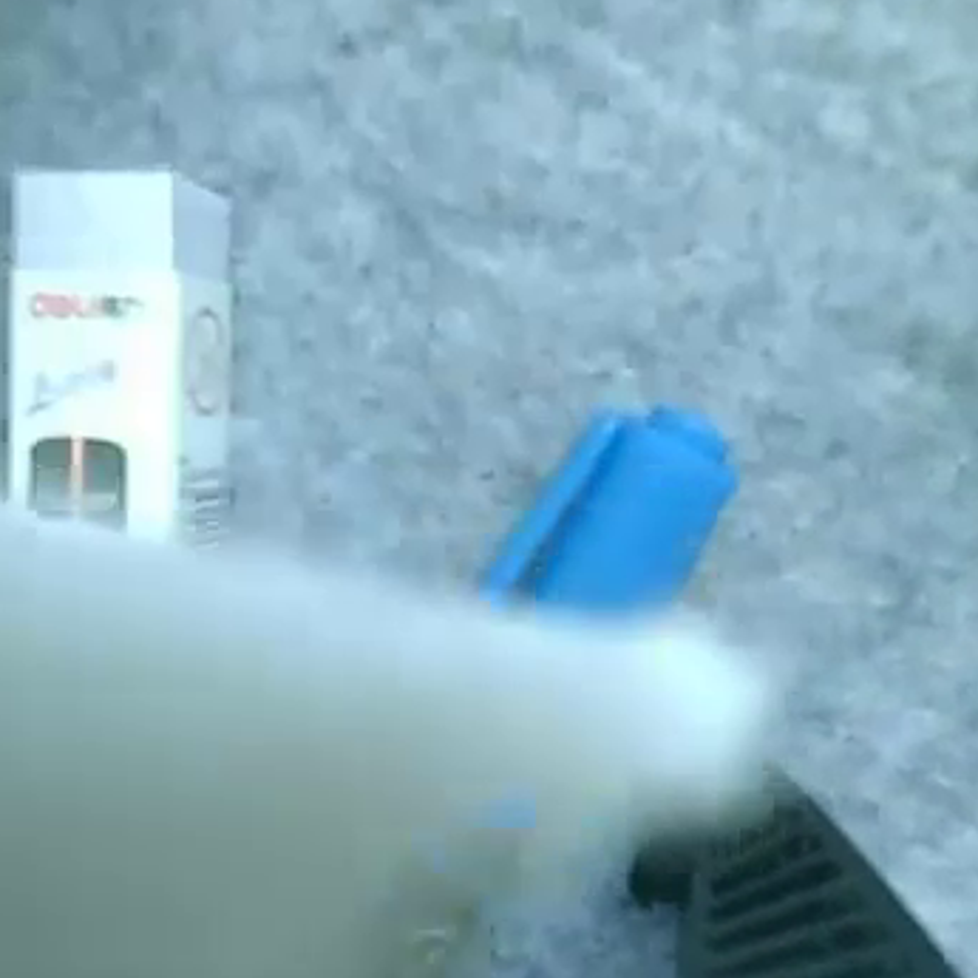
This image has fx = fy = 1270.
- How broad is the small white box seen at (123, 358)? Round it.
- Around 2 centimetres across.
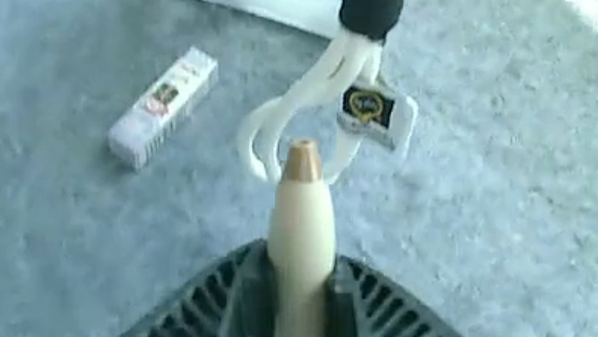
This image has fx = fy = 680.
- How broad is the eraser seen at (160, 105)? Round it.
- Around 2 centimetres across.
